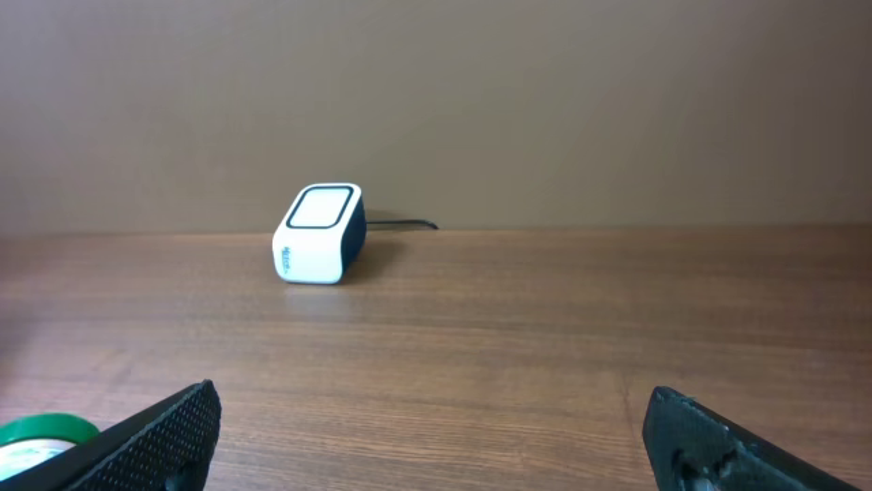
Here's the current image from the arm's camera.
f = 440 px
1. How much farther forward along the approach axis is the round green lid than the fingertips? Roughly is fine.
5 inches
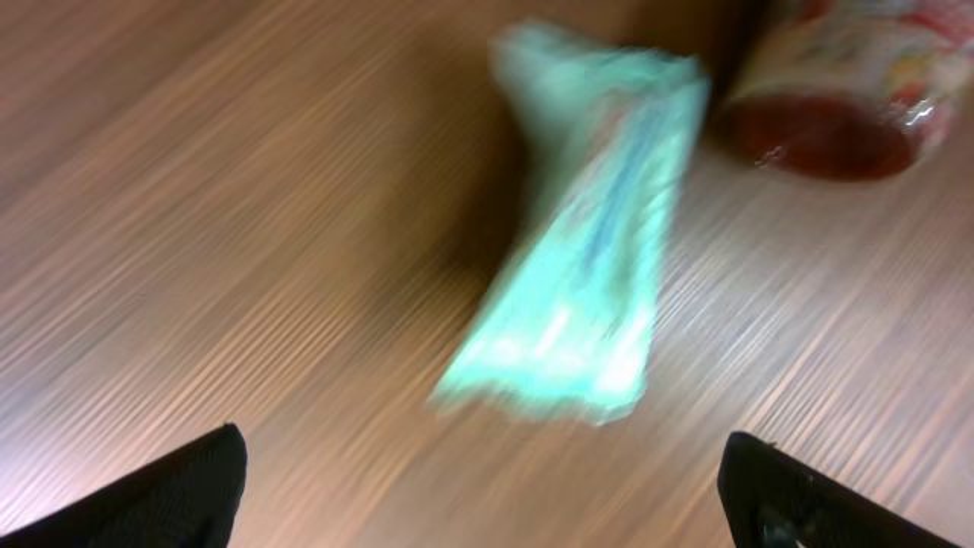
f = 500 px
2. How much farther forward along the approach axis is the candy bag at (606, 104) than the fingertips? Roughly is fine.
4 inches
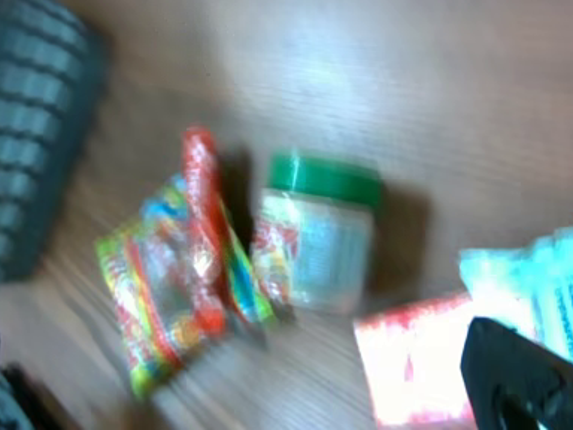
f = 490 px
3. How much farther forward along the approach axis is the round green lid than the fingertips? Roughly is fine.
7 inches
